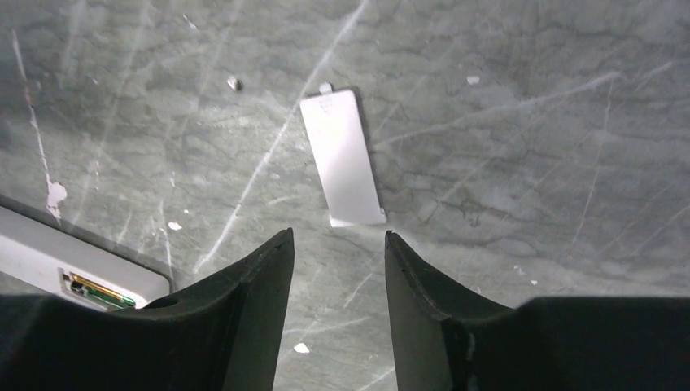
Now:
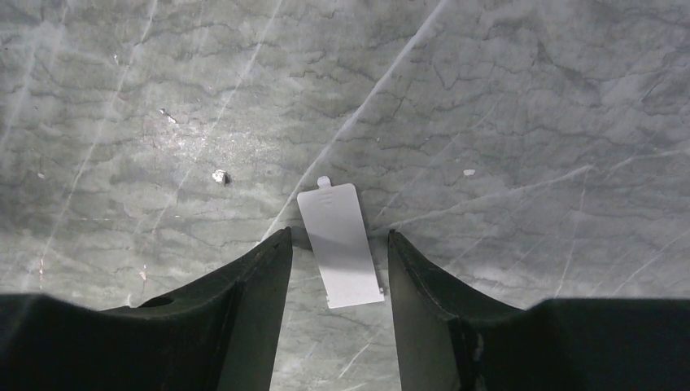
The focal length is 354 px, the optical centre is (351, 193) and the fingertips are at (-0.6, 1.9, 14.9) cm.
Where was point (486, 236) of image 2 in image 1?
[493, 157]
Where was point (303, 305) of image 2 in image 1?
[309, 224]
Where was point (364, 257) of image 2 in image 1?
[365, 175]
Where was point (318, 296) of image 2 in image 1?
[322, 215]
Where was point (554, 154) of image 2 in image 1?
[571, 58]
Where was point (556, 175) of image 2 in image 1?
[574, 85]
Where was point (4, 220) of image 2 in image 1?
[70, 122]
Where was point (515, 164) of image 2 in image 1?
[525, 71]
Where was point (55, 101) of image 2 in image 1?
[104, 10]
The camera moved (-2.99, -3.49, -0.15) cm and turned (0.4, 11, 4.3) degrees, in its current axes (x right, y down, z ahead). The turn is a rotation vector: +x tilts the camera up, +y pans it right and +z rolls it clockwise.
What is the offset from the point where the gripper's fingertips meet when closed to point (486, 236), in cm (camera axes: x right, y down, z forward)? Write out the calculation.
In image 1: (493, 157)
Lens distortion: small
Corrected for the turn = (493, 157) rotated by (-0.4, -11, -4.3) degrees = (416, 154)
Disparity in y = 154 - 236 = -82 px
Pixels from centre = 154 - 193 = -39 px
Depth = (focal length · move down - pixels from centre · move ahead) / disparity = (354 · (-3.49) - (-39) · (-0.15)) / (-82) = (-1235.46 - 5.85) / (-82) = -1241.31 / (-82) = 15.1 cm
Right of the camera = (x - centre x) · depth / focal length = (486 - 351) · 15.1 / 354 = 5.8 cm
Down from the camera = (y - centre y) · depth / focal length = (236 - 193) · 15.1 / 354 = 1.8 cm
Offset = (right, down, depth) - fingertips = (5.8, 1.8, 15.1) - (-0.6, 1.9, 14.9) = (6.4, -0.1, 0.2) cm
Between the fingers? no
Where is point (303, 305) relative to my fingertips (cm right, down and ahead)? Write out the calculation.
In image 1: (309, 224)
Lens distortion: small
Corrected for the turn = (309, 224) rotated by (-0.4, -11, -4.3) degrees = (240, 234)
Disparity in y = 234 - 305 = -71 px
Pixels from centre = 234 - 193 = 41 px
Depth = (focal length · move down - pixels from centre · move ahead) / disparity = (354 · (-3.49) - 41 · (-0.15)) / (-71) = (-1235.46 - (-6.15)) / (-71) = -1229.31 / (-71) = 17.3 cm
Right of the camera = (x - centre x) · depth / focal length = (303 - 351) · 17.3 / 354 = -2.3 cm
Down from the camera = (y - centre y) · depth / focal length = (305 - 193) · 17.3 / 354 = 5.5 cm
Offset = (right, down, depth) - fingertips = (-2.3, 5.5, 17.3) - (-0.6, 1.9, 14.9) = (-1.7, 3.6, 2.4) cm
Between the fingers? no
